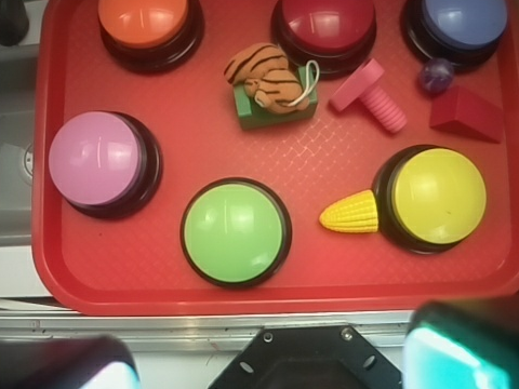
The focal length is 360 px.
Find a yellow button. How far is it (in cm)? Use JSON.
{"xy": [438, 196], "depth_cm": 25.7}
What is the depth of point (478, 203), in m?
0.259
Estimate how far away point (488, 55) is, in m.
0.290
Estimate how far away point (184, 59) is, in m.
0.292
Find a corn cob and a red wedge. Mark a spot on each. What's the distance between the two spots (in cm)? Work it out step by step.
Corn cob: at (351, 214), depth ~ 26.8 cm
Red wedge: at (467, 115), depth ~ 28.1 cm
Offset across the image ~ 12.7 cm
Depth offset = 28.1 - 26.8 = 1.3 cm
Total distance = sqrt(offset across the image**2 + depth offset**2) = sqrt(12.7**2 + 1.3**2) = 12.8 cm
